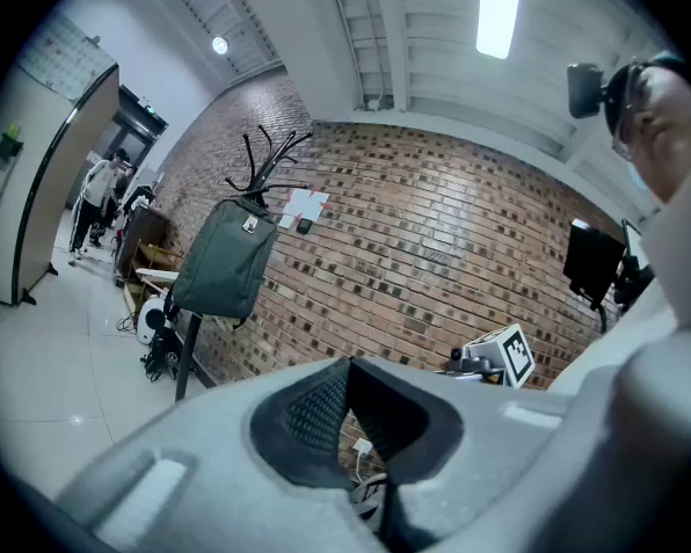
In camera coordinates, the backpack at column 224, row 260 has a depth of 522 mm.
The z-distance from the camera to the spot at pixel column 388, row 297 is 874 mm.
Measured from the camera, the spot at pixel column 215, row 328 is 1138 mm away.
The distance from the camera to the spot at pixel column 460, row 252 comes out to 821 mm.
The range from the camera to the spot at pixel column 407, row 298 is 849 mm.
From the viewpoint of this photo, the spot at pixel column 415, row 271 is 865 mm away.
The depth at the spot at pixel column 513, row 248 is 740 mm.
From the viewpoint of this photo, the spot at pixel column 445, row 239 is 854 mm away.
